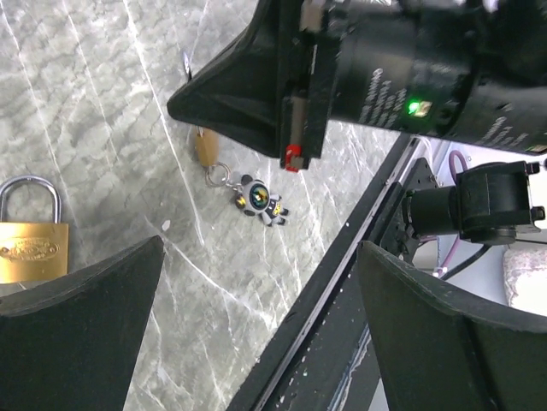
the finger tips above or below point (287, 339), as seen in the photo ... above
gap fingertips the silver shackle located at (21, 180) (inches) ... 5.4
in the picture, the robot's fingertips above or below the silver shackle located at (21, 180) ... below
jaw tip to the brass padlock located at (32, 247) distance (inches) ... 4.9
